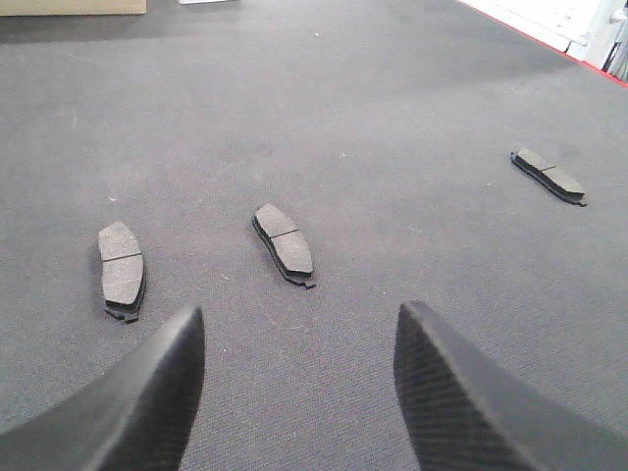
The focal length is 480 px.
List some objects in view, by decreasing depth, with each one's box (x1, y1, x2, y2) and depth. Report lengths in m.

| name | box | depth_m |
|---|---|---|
| black brake pad | [511, 148, 586, 206] | 0.592 |
| black brake pad | [253, 203, 315, 288] | 0.453 |
| black brake pad | [98, 222, 146, 323] | 0.406 |
| black brake pad | [394, 301, 628, 471] | 0.082 |
| black brake pad | [0, 307, 205, 471] | 0.080 |

